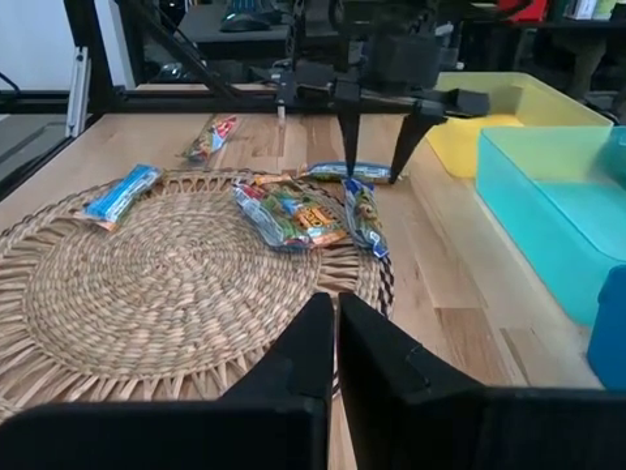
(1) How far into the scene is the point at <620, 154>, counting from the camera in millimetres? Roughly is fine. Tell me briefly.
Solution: It's 474 mm away.
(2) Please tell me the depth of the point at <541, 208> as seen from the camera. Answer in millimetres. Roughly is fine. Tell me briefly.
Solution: Its depth is about 343 mm.
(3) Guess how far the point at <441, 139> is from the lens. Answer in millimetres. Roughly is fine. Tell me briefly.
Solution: I'd say 546 mm.
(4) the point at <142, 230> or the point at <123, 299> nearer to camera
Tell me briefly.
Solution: The closer one is the point at <123, 299>.
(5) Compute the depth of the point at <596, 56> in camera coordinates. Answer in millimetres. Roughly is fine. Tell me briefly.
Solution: Looks like 2170 mm.
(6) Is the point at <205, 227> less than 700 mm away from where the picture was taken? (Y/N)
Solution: Y.
